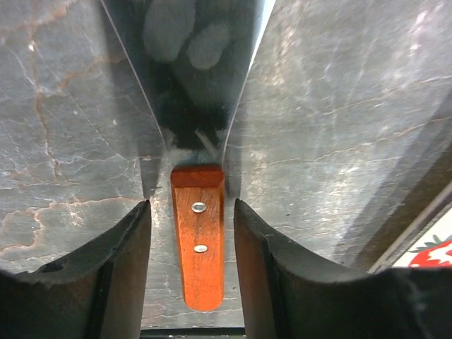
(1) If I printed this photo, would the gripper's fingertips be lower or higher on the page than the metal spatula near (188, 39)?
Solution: Lower.
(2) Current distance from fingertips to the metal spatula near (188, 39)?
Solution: 8 centimetres.
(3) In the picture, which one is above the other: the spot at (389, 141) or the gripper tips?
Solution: The spot at (389, 141).
